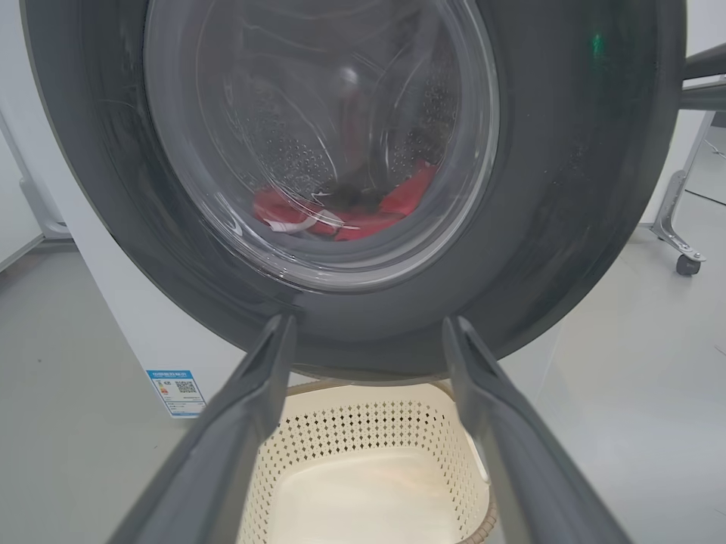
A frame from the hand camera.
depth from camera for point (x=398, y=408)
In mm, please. 478 mm.
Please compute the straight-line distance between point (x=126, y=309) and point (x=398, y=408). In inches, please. 14.9 in.
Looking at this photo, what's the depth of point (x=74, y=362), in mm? 608 mm.
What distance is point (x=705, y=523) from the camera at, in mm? 416 mm.
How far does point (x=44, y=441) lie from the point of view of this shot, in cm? 49.0 cm.
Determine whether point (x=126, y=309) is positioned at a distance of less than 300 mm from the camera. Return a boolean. False
